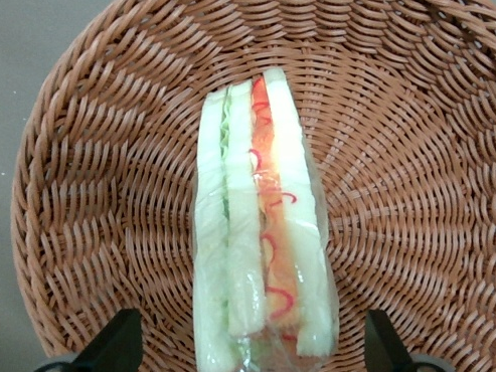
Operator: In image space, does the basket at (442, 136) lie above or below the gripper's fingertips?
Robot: Above.
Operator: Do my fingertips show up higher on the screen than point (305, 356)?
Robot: Yes.
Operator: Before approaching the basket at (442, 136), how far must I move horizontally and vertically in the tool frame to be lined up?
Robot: Right 4.1 in, then up 2.9 in.
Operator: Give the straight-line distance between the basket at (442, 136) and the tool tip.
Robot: 5.9 in.
